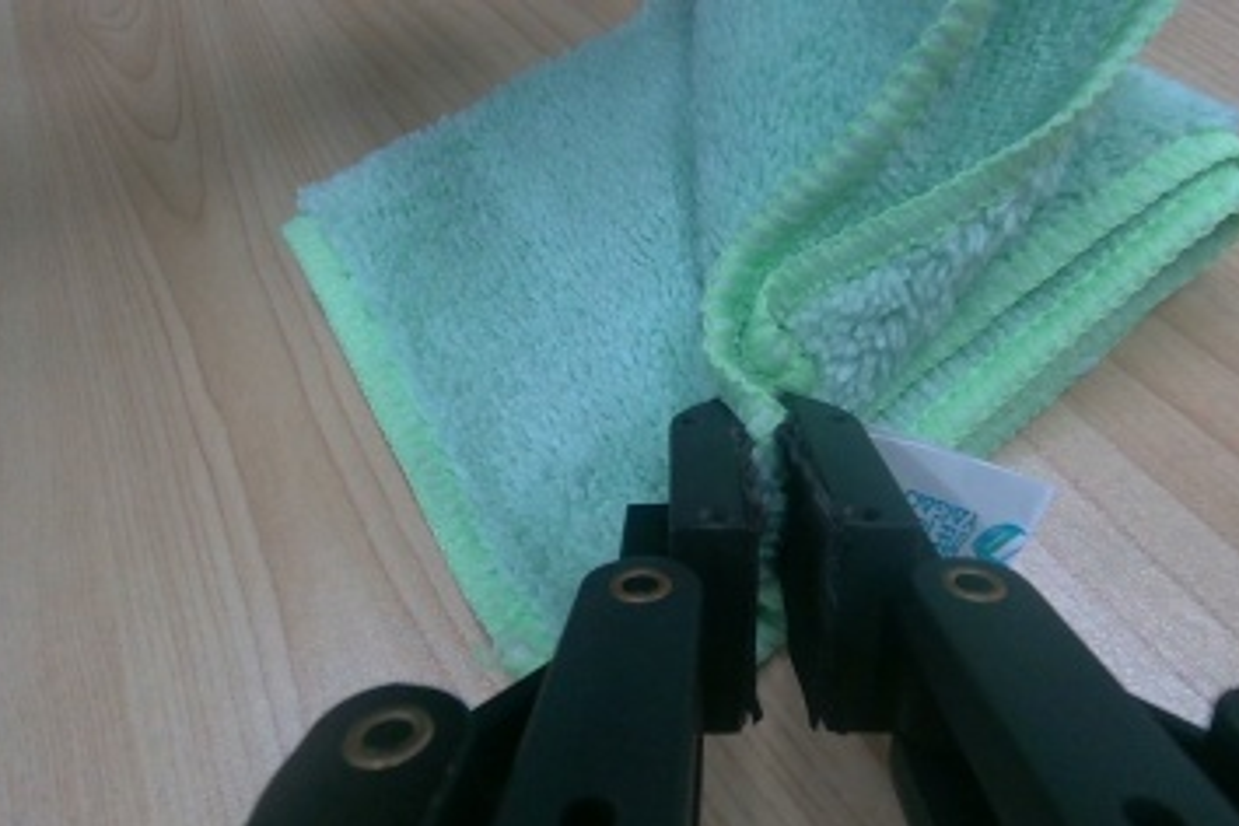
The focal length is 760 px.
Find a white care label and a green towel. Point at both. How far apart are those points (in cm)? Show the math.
White care label: at (978, 502), depth ~ 9.2 cm
Green towel: at (859, 201), depth ~ 10.7 cm
Gap in the image plane ~ 4.2 cm
Depth gap = 10.7 - 9.2 = 1.5 cm
Distance = sqrt(gap in the image plane**2 + depth gap**2) = sqrt(4.2**2 + 1.5**2) = 4.5 cm
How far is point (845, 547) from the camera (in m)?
0.07
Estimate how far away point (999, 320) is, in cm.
9.5
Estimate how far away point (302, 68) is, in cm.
21.0
